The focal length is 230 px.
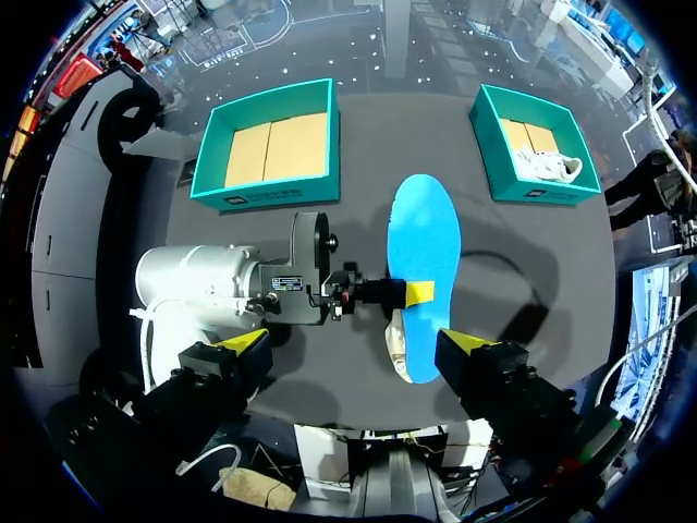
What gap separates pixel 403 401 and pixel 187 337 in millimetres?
508

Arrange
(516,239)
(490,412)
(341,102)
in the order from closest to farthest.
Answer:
(490,412) → (516,239) → (341,102)

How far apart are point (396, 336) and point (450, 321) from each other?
0.478ft

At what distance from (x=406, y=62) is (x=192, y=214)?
0.81 m

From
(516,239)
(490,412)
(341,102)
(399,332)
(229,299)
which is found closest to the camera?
(490,412)

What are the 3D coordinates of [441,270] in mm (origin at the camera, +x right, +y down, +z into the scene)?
(97, 22, 243)

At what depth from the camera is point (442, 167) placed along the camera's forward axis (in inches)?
21.74

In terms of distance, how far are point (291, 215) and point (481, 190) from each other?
0.51 metres

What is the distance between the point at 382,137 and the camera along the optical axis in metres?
0.58

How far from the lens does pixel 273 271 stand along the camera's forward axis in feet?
0.70

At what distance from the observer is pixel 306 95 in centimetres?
51.8

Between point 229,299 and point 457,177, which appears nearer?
point 229,299

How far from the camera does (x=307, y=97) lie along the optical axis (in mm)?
528

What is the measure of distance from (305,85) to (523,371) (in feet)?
2.16

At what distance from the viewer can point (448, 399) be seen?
473 mm

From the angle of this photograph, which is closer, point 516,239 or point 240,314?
point 240,314

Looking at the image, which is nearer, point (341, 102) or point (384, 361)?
point (384, 361)

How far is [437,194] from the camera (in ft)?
0.83

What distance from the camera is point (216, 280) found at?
206mm

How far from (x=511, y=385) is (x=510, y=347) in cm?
2.1

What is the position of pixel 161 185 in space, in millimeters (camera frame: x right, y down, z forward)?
(-786, -267, 678)

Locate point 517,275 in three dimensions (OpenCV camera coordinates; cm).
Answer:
(43.1, 6.4, 49.4)

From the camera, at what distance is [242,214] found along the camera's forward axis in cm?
59.8
